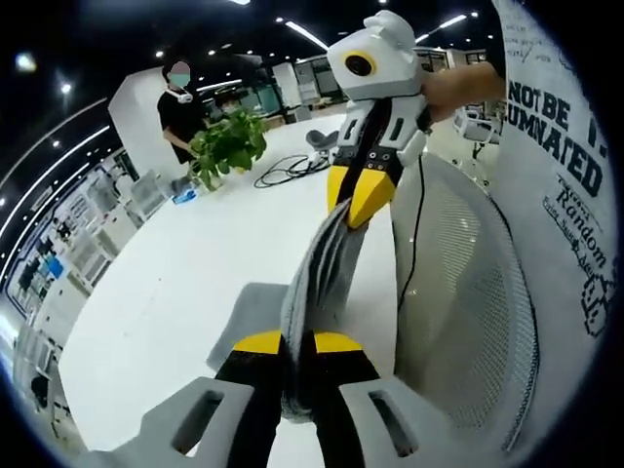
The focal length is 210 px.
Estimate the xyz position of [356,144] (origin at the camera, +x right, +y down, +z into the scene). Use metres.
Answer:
(0.045, -0.083, 0.168)

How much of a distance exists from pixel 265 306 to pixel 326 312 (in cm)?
24.8

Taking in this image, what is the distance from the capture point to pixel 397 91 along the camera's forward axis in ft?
0.441

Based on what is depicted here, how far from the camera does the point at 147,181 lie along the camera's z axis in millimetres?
2103

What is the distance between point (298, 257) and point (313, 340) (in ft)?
1.073

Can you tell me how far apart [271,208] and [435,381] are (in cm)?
56.7

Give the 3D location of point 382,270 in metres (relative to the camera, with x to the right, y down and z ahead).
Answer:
(0.135, 0.059, 0.346)

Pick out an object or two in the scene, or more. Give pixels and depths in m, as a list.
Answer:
- white table (185, 263): 0.508 m
- standing person (180, 102): 1.222 m
- grey towel (314, 283): 0.123 m
- potted plant (229, 144): 0.680 m

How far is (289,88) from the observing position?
4.907 meters

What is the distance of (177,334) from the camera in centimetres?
33.4

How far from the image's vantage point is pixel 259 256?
452mm

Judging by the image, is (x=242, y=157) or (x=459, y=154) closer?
(x=242, y=157)

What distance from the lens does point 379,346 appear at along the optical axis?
0.249 meters

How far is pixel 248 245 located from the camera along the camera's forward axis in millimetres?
494

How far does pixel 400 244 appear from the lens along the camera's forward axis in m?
0.377

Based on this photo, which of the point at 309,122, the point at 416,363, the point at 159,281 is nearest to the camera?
the point at 416,363

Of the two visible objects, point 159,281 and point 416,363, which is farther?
point 159,281

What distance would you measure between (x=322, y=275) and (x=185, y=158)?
1.748 m
